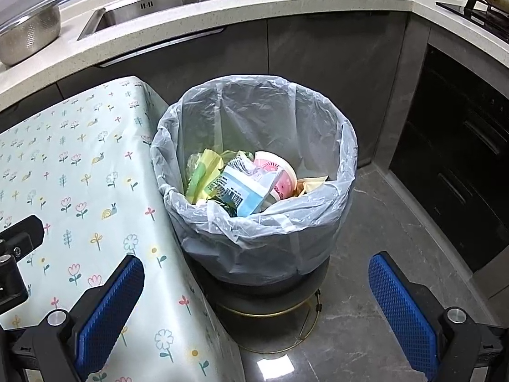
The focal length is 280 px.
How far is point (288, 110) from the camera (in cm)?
41.4
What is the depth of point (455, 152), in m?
0.77
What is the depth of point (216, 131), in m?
0.45
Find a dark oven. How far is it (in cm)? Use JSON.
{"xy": [483, 165], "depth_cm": 66.6}
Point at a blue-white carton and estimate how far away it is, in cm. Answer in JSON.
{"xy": [242, 188], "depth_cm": 33.5}
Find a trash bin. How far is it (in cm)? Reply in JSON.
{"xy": [256, 238], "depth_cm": 25.3}
